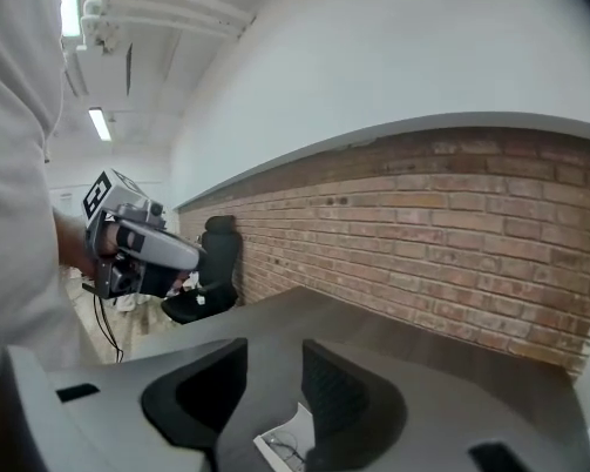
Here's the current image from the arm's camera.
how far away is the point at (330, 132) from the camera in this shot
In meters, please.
0.615 m
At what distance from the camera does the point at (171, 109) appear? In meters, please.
2.600 m
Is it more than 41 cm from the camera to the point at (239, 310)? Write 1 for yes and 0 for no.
1
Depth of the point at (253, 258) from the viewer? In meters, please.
1.324 m
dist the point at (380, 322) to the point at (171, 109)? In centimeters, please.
436.8 cm
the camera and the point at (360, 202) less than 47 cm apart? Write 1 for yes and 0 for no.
0
